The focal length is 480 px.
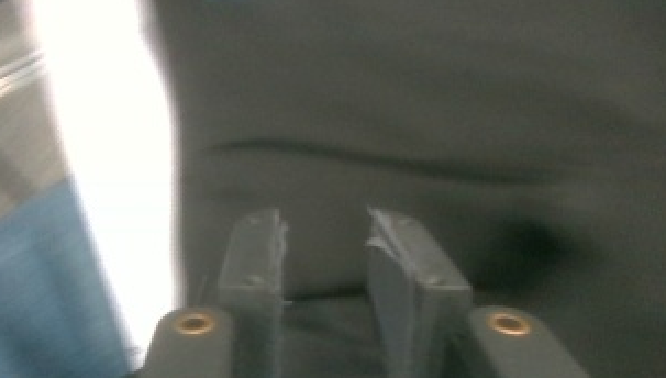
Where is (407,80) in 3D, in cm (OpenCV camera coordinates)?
(3.0, -4.4, 20.3)

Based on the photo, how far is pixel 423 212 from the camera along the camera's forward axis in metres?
0.173

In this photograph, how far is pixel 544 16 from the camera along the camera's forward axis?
0.710ft

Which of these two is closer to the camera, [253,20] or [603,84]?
[603,84]

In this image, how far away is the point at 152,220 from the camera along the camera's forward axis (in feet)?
0.577

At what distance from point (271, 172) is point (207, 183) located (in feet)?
0.083

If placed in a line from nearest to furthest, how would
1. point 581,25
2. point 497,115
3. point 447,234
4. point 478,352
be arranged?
point 478,352
point 447,234
point 497,115
point 581,25

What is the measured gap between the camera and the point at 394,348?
3.33 inches

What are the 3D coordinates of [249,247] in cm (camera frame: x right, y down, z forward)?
(-1.6, 1.1, 8.9)

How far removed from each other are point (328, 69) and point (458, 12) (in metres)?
0.064

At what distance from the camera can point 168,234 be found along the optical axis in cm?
17.3

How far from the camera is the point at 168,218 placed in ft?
0.579

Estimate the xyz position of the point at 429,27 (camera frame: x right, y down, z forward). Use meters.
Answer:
(0.041, -0.070, 0.218)

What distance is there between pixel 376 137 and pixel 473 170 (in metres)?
0.038

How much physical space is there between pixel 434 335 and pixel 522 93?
0.481 ft

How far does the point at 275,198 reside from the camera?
17.8cm

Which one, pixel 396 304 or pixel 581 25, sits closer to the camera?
pixel 396 304

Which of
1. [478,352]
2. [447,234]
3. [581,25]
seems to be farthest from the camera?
[581,25]

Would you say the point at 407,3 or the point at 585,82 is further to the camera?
the point at 407,3

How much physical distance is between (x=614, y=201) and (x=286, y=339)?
0.120 meters

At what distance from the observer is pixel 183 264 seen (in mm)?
166

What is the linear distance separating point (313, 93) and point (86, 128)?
0.100m

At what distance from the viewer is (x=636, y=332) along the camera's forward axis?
14.0 cm
